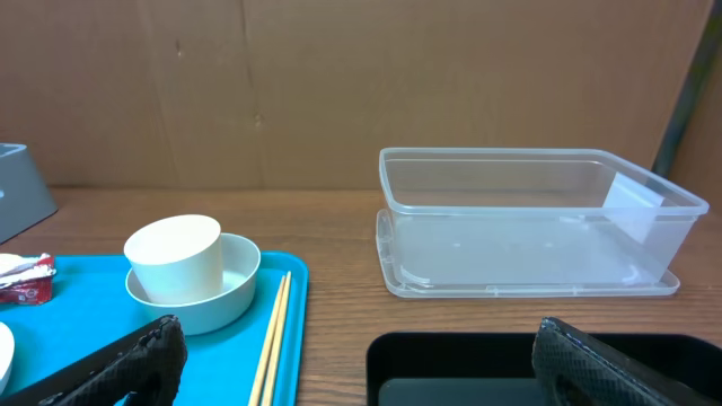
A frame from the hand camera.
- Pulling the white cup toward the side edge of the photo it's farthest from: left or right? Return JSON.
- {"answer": "right"}
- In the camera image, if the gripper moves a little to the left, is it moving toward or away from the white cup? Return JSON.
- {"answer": "toward"}
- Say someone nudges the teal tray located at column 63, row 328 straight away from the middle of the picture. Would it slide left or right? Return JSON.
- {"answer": "left"}
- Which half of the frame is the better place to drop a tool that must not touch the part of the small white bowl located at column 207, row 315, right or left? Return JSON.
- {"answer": "right"}
